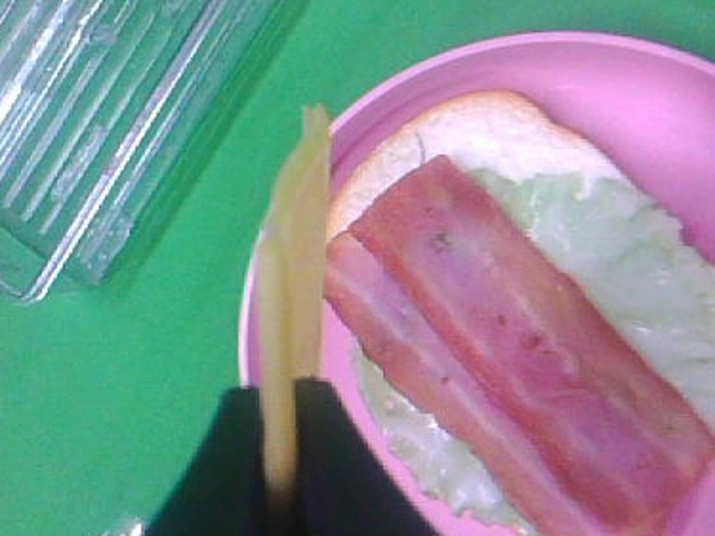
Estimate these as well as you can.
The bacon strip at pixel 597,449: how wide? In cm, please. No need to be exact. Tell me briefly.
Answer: The bacon strip at pixel 597,449 is approximately 6 cm in width.
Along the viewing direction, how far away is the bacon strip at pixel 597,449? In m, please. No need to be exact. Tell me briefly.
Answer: The estimated depth of the bacon strip at pixel 597,449 from the camera is 0.29 m.
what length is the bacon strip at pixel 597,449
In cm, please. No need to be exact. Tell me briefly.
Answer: A ruler laid along the bacon strip at pixel 597,449 would read about 13 cm.
